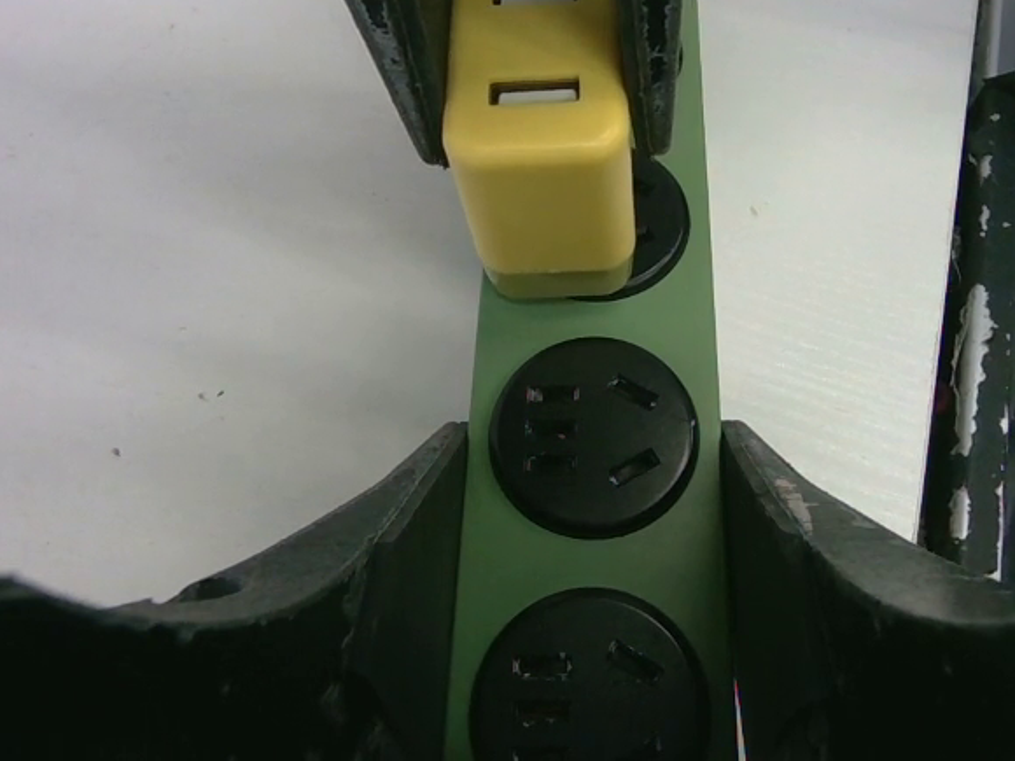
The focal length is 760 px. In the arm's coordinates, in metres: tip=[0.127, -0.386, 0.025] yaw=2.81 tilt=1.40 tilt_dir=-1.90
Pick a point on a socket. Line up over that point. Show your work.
Socket: pixel (592, 415)
Spot straight below the gripper: (596, 438)
Offset right in the picture ≈ -0.001 m
Offset up in the picture ≈ -0.003 m
Picture right, in the arm's axes = (cos(yaw), sin(yaw)) = (cos(2.81), sin(2.81)) = (-0.946, 0.326)
Picture up, in the arm's axes = (-sin(yaw), cos(yaw)) = (-0.326, -0.946)
Move = offset right * picture right + offset up * picture up = -0.001 * (-0.946, 0.326) + (-0.003) * (-0.326, -0.946) = (0.002, 0.003) m
Target = tip + move = (0.127, -0.386) + (0.002, 0.003) = (0.129, -0.383) m
Distance to move = sqrt(0.002^2 + 0.003^2) = 0.004 m
Lined up before the move (within 0.02 m)? 0.004 < 0.02, so yes
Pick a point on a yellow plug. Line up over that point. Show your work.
Yellow plug: pixel (536, 88)
Spot straight below the gripper: (596, 438)
Offset right in the picture ≈ -0.009 m
Offset up in the picture ≈ 0.023 m
Picture right, in the arm's axes = (cos(yaw), sin(yaw)) = (cos(2.81), sin(2.81)) = (-0.946, 0.326)
Picture up, in the arm's axes = (-sin(yaw), cos(yaw)) = (-0.326, -0.946)
Move = offset right * picture right + offset up * picture up = -0.009 * (-0.946, 0.326) + 0.023 * (-0.326, -0.946) = (0.001, -0.025) m
Target = tip + move = (0.127, -0.386) + (0.001, -0.025) = (0.128, -0.411) m
Distance to move = sqrt(0.001^2 + (-0.025)^2) = 0.025 m
Lined up before the move (within 0.02 m)? 0.025 >= 0.02, so no
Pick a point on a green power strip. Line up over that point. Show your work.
Green power strip: pixel (658, 564)
Spot straight below the gripper: (596, 438)
Offset right in the picture ≈ 0.010 m
Offset up in the picture ≈ -0.028 m
Picture right, in the arm's axes = (cos(yaw), sin(yaw)) = (cos(2.81), sin(2.81)) = (-0.946, 0.326)
Picture up, in the arm's axes = (-sin(yaw), cos(yaw)) = (-0.326, -0.946)
Move = offset right * picture right + offset up * picture up = 0.010 * (-0.946, 0.326) + (-0.028) * (-0.326, -0.946) = (0.000, 0.030) m
Target = tip + move = (0.127, -0.386) + (0.000, 0.030) = (0.127, -0.356) m
Distance to move = sqrt(0.000^2 + 0.030^2) = 0.030 m
Lined up before the move (within 0.02 m)? 0.030 >= 0.02, so no
